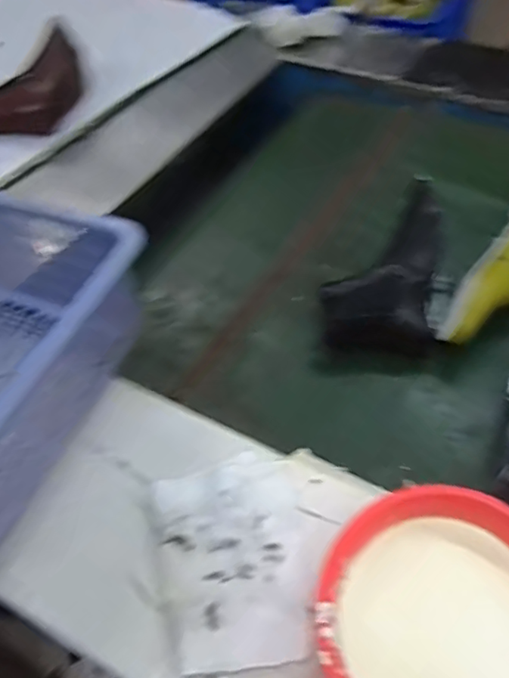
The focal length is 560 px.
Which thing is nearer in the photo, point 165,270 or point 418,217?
point 418,217

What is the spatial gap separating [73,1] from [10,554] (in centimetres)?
107.7

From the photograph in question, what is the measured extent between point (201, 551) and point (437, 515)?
21.5 centimetres

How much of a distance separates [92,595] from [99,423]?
0.550 ft

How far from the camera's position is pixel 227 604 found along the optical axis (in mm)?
486

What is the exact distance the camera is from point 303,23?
3.786ft

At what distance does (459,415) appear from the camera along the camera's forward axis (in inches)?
24.24

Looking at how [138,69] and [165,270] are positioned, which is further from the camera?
[138,69]

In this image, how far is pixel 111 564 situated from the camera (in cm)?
55.3

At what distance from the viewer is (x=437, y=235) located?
2.217 ft

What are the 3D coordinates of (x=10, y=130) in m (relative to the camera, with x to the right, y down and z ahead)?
(-0.405, -0.354, 1.014)

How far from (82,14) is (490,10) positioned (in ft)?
5.877

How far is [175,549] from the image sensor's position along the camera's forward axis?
52.6 centimetres

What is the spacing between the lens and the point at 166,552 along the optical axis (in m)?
0.527

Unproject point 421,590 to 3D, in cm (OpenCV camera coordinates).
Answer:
(13.8, 20.6, 44.8)

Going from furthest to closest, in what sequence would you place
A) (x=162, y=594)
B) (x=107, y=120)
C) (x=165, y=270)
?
(x=107, y=120) > (x=165, y=270) > (x=162, y=594)

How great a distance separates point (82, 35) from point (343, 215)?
0.635 meters

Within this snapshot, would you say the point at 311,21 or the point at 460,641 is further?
the point at 311,21

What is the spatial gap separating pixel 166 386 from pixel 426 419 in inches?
12.14

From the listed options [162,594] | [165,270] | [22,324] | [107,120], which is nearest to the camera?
[162,594]

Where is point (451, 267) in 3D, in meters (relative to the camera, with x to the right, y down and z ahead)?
(0.266, -0.095, 0.728)

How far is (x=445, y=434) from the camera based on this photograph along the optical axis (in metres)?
0.611

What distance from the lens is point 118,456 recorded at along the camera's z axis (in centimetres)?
60.8
